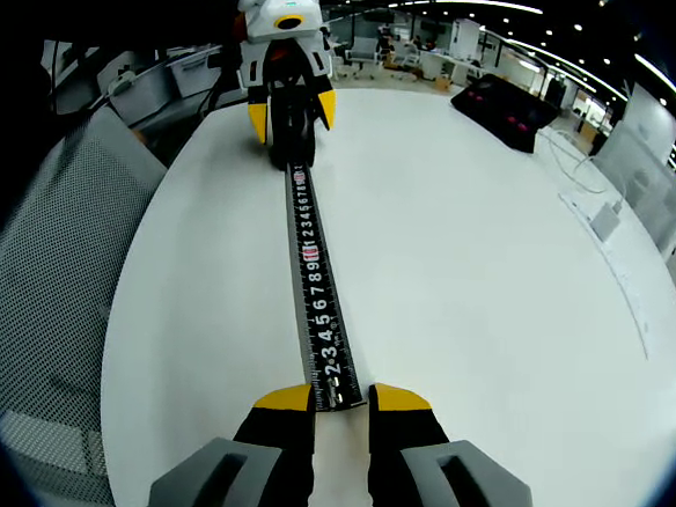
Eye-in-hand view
Query: Could you check which is nearer to the camera, the dark blade at (315, 283) or the point at (381, 242)?
Result: Should be the dark blade at (315, 283).
Query: Judging by depth only, is the point at (214, 390) nearer to the viewer than the point at (219, 309)?
Result: yep
Query: i need the depth for the point at (337, 388)
I need it in meters.
Result: 0.111 m.
Query: Could you tell me how far apart the point at (528, 288) and the dark blade at (315, 283) really are? I need it in meters.
Result: Around 0.176 m.
